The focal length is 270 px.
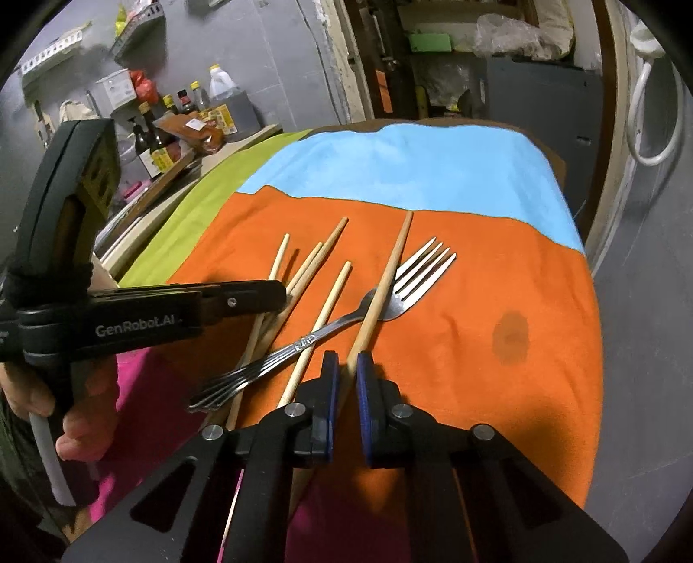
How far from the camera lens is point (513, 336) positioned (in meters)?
0.12

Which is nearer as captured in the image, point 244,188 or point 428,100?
point 244,188

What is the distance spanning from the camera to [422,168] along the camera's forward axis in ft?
0.74

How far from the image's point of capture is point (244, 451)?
0.06m

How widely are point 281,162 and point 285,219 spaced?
0.436 feet

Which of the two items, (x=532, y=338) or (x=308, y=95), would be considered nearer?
(x=532, y=338)

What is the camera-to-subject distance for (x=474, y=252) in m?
0.15

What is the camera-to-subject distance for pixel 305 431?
6.9cm

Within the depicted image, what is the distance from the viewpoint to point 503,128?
241 millimetres

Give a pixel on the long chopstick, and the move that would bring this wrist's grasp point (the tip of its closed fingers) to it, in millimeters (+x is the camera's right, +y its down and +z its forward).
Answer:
[390,269], offset (28, -49, 34)

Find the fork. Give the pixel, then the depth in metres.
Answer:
[416, 277], 0.157 metres

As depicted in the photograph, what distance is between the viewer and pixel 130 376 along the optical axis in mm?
164

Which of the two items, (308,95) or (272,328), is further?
(308,95)

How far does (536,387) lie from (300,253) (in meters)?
0.18

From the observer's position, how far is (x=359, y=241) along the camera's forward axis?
0.19 metres

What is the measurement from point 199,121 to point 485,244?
826 mm

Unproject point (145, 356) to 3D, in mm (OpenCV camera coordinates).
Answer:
(-167, 57, 174)

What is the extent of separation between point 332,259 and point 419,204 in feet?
0.27

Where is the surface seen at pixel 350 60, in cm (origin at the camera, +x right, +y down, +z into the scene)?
(1.5, -54.1, 45.8)
